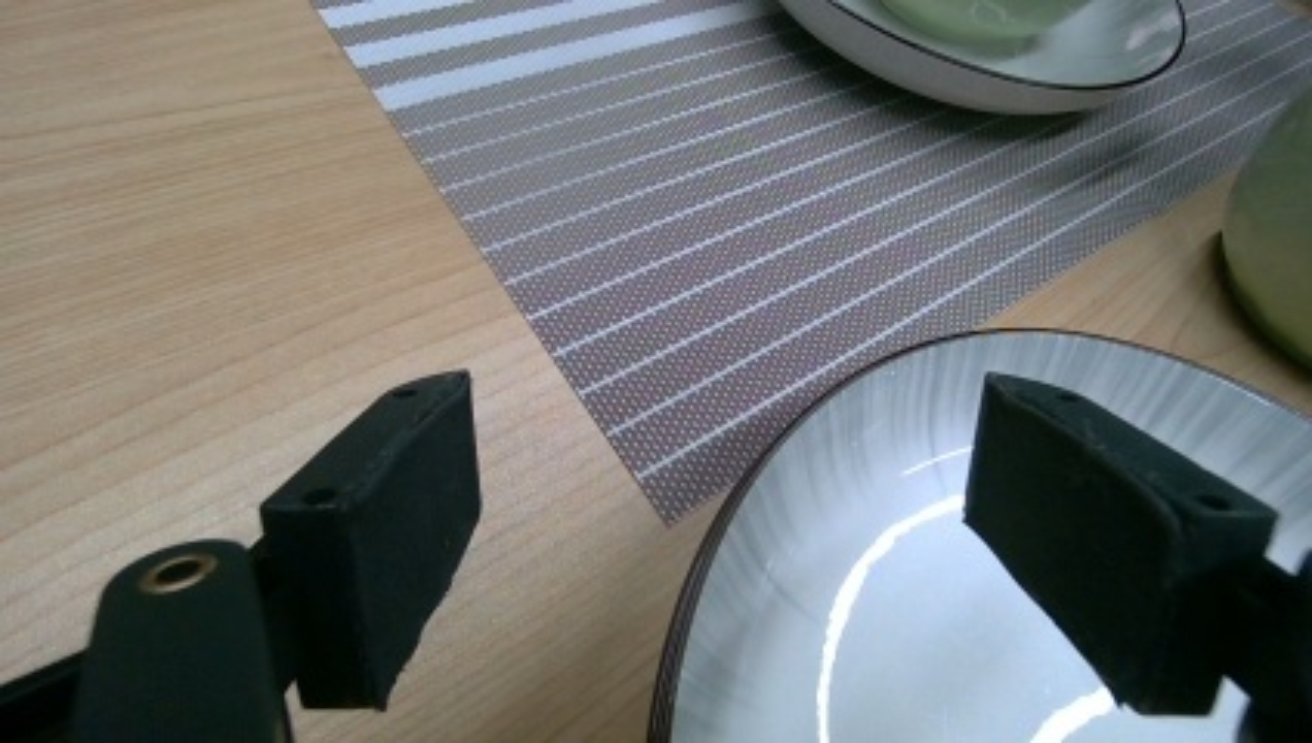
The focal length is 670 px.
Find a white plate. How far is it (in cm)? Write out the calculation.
Location: (1100, 60)
Edge pixels: (849, 57), (1174, 57)
Span in pixels = 1174 - 849 = 325 px
Real span: about 12.1 cm
Distance = focal length * real span / span in pixels = 670 * 12.1 / 325 = 24.9 cm
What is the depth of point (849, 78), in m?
0.254
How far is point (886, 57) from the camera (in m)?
0.224
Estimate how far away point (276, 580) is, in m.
0.064
